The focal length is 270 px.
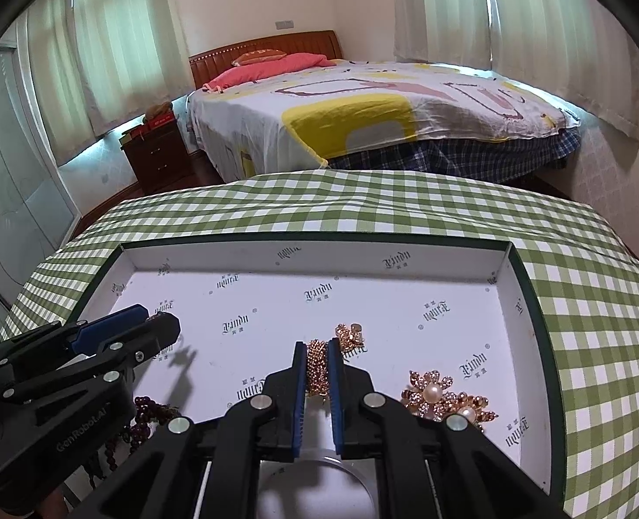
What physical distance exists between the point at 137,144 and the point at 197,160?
60.4cm

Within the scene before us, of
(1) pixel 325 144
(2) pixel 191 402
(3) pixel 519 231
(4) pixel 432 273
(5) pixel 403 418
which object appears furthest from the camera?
(1) pixel 325 144

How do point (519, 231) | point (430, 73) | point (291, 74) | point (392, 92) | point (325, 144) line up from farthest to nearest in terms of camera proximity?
1. point (291, 74)
2. point (430, 73)
3. point (392, 92)
4. point (325, 144)
5. point (519, 231)

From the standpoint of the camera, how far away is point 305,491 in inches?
3.47

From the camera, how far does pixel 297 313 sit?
0.541ft

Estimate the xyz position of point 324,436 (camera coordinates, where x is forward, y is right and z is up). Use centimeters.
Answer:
(10.9, 0.3, -8.5)

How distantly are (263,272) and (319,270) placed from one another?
0.042 meters

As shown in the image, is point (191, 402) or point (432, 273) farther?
point (432, 273)

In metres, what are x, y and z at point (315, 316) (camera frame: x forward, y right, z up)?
(0.162, -0.002, -0.035)

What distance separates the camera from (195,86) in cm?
164.8

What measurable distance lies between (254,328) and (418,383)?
10.3 cm

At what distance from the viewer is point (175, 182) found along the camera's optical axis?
1.779 metres

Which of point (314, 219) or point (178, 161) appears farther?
point (178, 161)

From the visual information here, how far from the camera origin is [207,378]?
13.8 cm

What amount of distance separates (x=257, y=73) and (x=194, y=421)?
1982 millimetres

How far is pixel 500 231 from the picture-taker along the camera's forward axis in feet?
0.625

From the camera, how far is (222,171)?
1.033 meters

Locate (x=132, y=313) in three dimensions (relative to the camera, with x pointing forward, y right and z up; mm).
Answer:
(135, -118, -31)

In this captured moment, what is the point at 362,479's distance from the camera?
0.290ft

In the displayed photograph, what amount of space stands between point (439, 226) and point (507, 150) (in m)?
0.604

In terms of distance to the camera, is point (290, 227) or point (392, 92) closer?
point (290, 227)

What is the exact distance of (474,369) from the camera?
120mm

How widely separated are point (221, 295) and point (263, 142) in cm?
29.7
